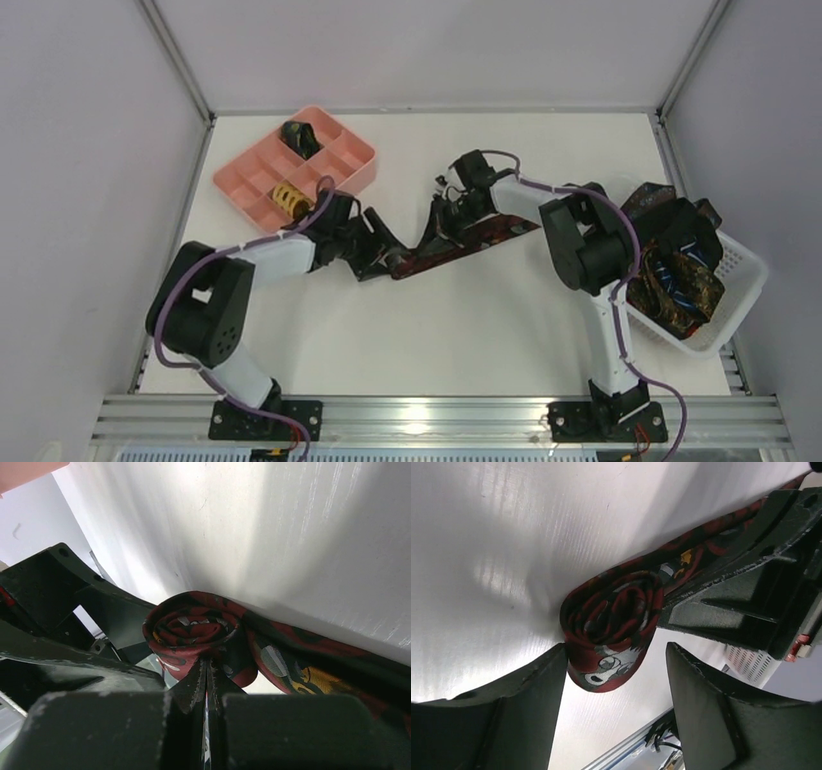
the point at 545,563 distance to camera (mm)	125
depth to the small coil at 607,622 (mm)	149
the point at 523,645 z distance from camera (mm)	144
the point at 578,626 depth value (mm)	144
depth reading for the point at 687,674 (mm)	105
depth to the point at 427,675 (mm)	113
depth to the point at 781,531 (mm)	147
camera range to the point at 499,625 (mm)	125
